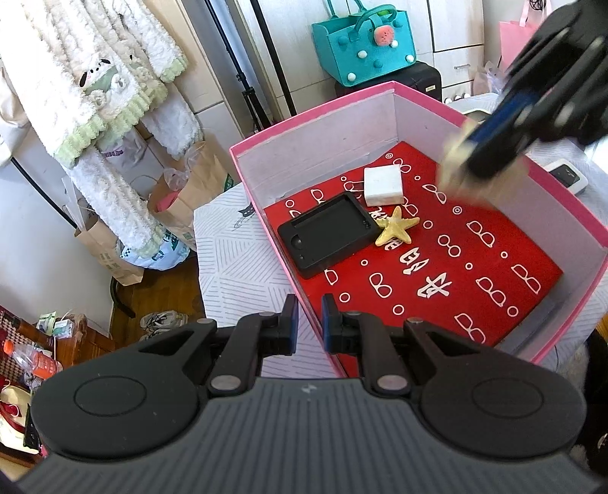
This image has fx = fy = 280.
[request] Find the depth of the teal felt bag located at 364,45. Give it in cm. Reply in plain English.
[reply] Its depth is about 71.4 cm.
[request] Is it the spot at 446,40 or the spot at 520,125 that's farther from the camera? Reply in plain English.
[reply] The spot at 446,40 is more distant.
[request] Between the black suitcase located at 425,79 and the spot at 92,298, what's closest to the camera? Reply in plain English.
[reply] The black suitcase located at 425,79, it seems.
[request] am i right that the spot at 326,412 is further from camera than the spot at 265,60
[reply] no
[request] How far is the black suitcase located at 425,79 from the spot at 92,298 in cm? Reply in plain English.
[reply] roughly 159.6 cm
